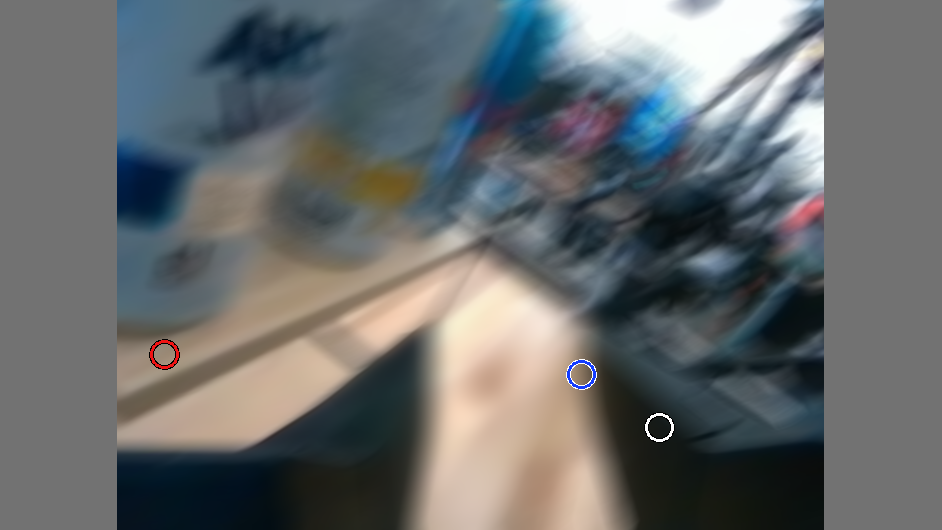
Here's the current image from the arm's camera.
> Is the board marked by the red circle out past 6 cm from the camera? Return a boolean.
true
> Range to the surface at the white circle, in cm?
Approximately 7.2 cm.
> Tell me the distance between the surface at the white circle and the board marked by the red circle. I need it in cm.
That's roughly 11.9 cm.
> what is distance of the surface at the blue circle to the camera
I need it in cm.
Looks like 58.3 cm.
